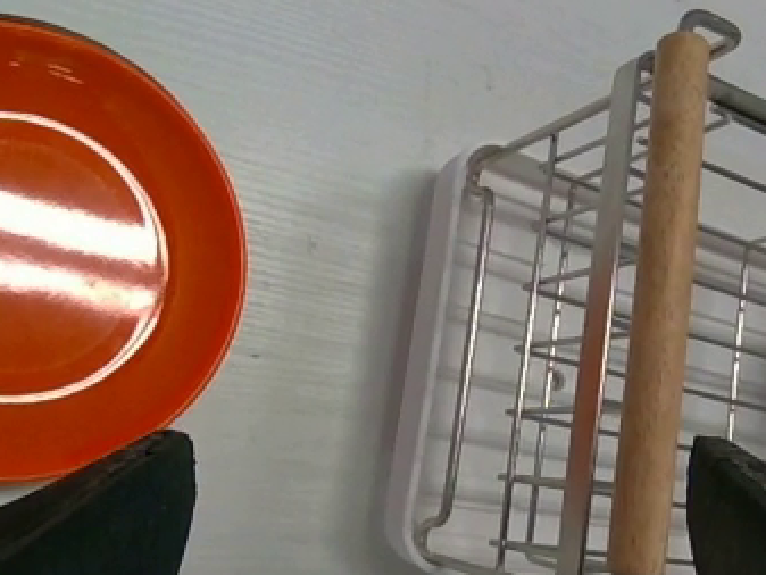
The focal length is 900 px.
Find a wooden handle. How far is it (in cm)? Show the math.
Location: (644, 498)
Edge pixels: (633, 303), (690, 309)
Span in pixels = √((690 − 633)² + (309 − 303)²) = 57 px
Real span ≈ 1.5 cm
Depth = focal length × real span ÷ span in pixels = 900 × 1.5 ÷ 57 = 23.7 cm
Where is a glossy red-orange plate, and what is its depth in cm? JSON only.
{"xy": [1, 267], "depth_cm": 30.5}
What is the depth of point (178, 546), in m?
0.142
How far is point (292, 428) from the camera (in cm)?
36.0
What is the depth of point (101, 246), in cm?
32.1
